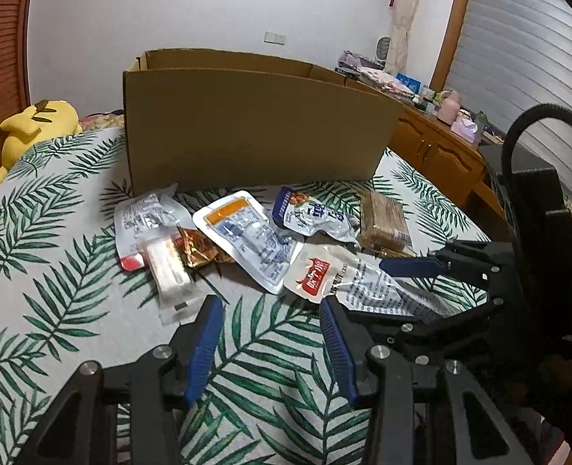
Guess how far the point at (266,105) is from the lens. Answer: About 21.1 centimeters.
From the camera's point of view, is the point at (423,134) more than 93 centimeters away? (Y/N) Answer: Y.
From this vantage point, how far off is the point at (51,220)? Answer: About 17.2 centimeters.
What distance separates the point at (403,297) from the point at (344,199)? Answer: About 15.1 centimeters.
